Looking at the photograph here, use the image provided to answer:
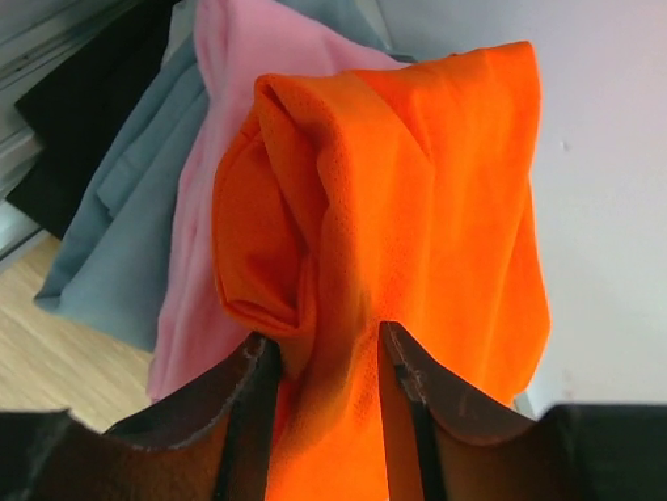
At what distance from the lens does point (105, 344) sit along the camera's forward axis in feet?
0.966

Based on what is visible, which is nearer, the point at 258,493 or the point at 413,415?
the point at 413,415

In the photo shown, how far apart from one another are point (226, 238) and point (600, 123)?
29.5cm

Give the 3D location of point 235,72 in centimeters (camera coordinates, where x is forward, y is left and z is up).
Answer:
(17.0, 3.3, 5.9)

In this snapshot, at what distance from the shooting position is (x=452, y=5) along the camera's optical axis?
0.345m

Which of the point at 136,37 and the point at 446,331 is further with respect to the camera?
the point at 136,37

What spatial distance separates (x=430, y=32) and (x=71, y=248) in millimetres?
288

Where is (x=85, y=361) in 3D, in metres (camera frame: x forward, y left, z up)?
(0.289, 0.138, -0.062)

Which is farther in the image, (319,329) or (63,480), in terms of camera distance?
(319,329)

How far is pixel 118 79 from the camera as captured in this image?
0.244 m

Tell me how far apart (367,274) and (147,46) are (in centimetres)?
18.4

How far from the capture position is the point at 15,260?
0.255 m

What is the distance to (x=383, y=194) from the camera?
143 mm

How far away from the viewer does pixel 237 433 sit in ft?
0.259

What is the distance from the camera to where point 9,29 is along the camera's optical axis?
223mm

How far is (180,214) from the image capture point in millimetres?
195

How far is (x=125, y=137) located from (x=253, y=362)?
0.157 metres
